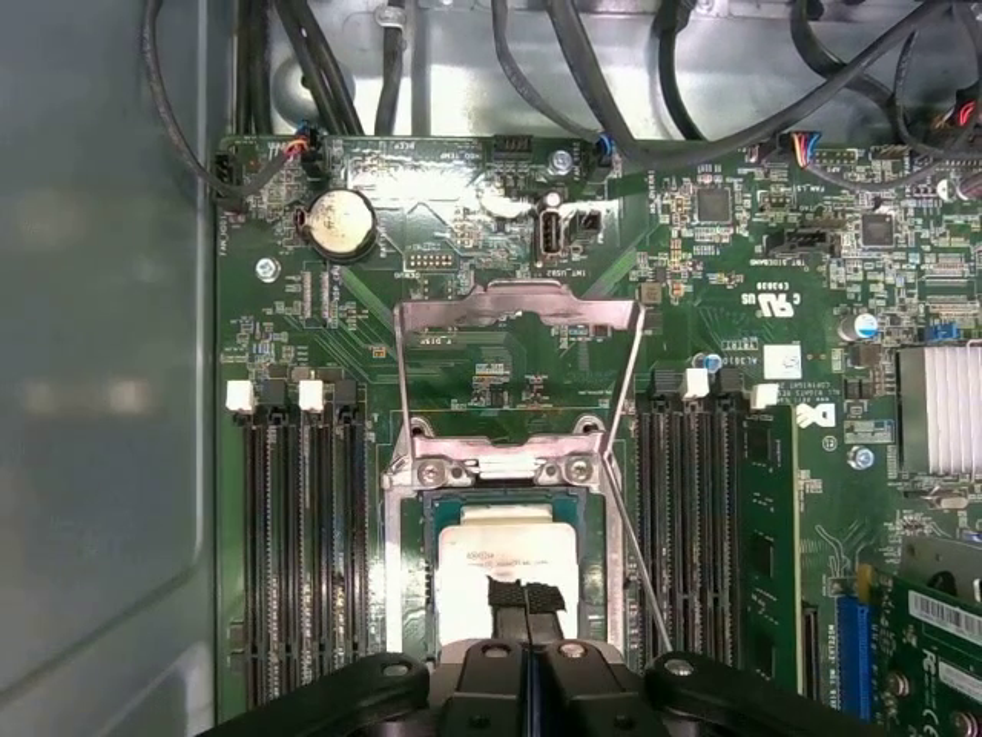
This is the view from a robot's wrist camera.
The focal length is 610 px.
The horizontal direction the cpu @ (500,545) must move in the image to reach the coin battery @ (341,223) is left.
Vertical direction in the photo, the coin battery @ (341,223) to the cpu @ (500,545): down.
